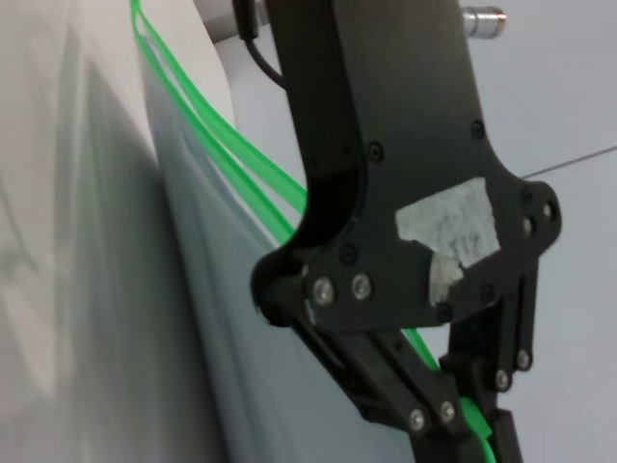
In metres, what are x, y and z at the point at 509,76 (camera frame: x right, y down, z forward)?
(0.194, -0.156, 0.586)

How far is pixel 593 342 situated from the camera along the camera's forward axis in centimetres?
44.1

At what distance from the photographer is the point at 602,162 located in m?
0.51

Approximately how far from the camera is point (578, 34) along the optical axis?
23.13 inches

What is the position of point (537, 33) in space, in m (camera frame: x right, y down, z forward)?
(0.227, -0.204, 0.602)

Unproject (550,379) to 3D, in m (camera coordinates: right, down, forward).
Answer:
(0.175, 0.109, 0.436)

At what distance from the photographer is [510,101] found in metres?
0.57

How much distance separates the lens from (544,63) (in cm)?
58.2

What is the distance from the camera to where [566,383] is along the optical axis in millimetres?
431

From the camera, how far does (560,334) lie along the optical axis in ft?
1.48

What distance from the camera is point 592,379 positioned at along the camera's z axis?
1.406 feet

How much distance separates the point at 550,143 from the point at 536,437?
0.858ft

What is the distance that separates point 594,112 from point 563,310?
19.7 cm

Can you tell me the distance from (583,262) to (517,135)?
142mm

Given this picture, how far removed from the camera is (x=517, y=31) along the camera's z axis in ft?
2.00
